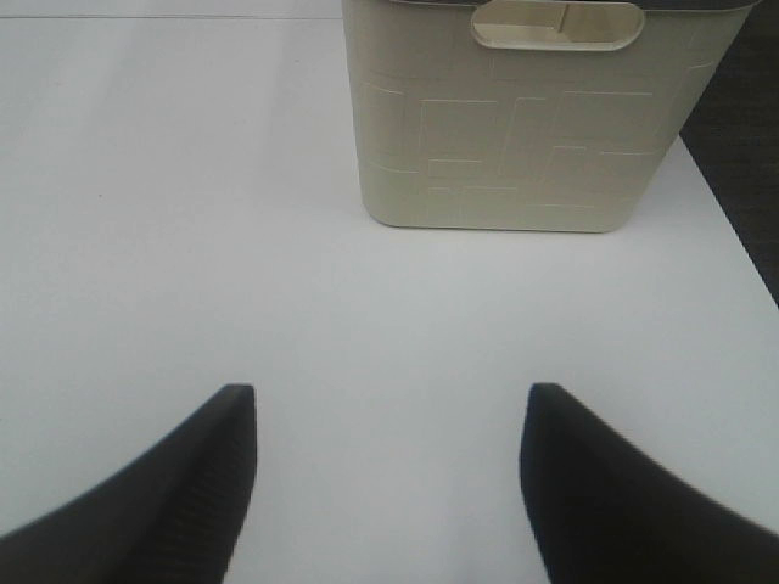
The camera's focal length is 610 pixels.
[request] What's the sideways correction so the jaws line up with the bin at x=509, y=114 (centimeters)? A rough figure will do.
[reply] 8 cm to the right
[request] How far ahead of the fingertips is the bin, measured along the gripper's pointing direction (centimeters)? A rough figure will do.
[reply] 30 cm
